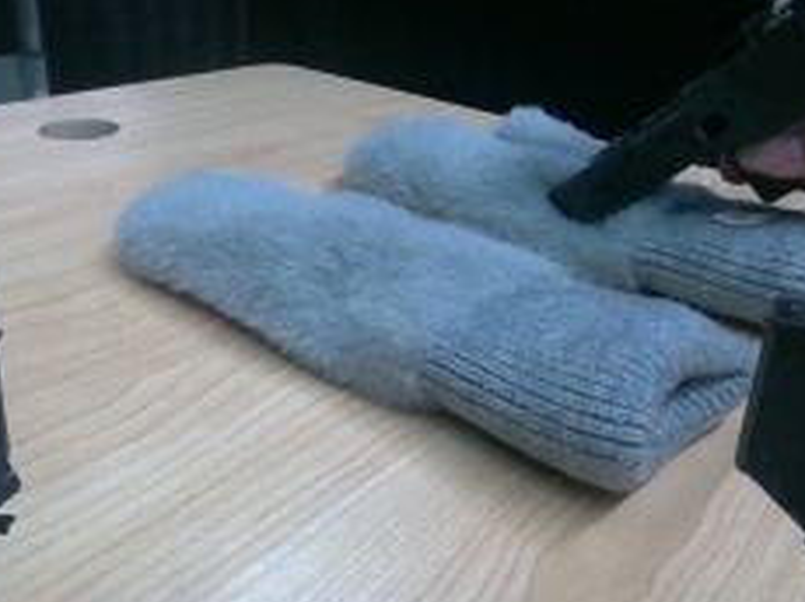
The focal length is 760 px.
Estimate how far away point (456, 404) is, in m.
0.210
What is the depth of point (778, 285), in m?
0.270
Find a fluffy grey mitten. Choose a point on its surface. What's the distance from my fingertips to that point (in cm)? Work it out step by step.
Where the fingertips would meet: at (366, 344), depth ≈ 11.4 cm
Fluffy grey mitten: at (442, 320), depth ≈ 22.6 cm
Ahead = object depth − fingertip depth = 22.6 − 11.4 = 11.2 cm
Right of the fingertips ≈ 3.2 cm
Down from the fingertips ≈ 0.0 cm
Total distance = √(ahead² + right² + down²) = √(11.2² + 3.2² + 0.0²) = 11.6 cm
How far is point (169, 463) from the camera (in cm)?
20.1
